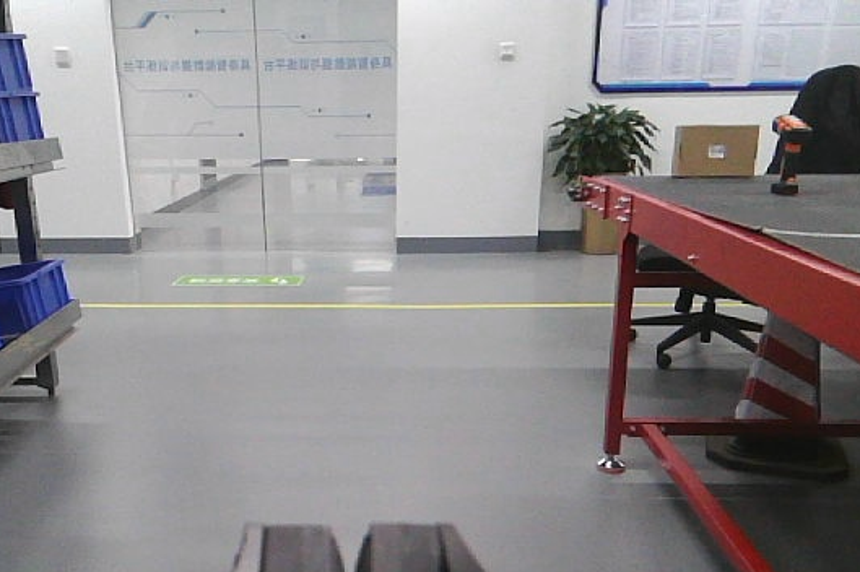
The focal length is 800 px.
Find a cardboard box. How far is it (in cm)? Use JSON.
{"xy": [709, 150], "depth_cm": 243.8}
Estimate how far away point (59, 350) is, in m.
3.484
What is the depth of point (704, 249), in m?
1.642
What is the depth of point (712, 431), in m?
2.279
